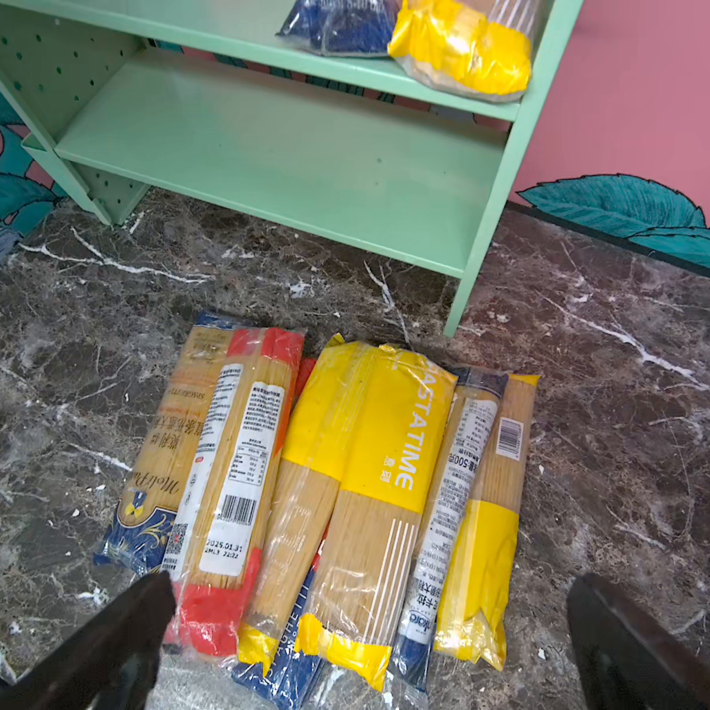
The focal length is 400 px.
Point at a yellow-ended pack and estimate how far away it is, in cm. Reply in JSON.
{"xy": [347, 629], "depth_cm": 31.0}
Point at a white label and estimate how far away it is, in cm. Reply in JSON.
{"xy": [418, 619], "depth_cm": 32.9}
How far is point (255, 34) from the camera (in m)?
0.270
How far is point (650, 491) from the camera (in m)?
0.415
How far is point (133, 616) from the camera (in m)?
0.081
